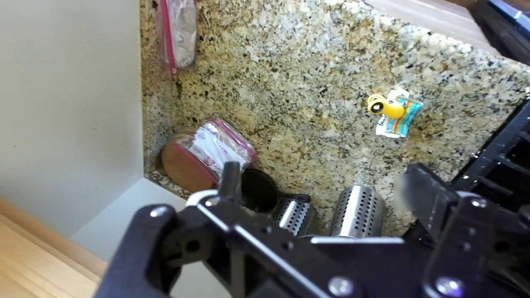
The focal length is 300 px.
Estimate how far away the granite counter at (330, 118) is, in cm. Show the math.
Actual size ≈ 82.9 cm
Endpoints: (143, 118), (506, 118)
Size in the image = 506 − 143 = 363 px
Depth = focal length × actual size ÷ size in the image = 300 × 82.9 ÷ 363 = 68.5 cm
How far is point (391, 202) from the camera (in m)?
0.771
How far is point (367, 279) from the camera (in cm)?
8.1
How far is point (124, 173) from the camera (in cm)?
87.6
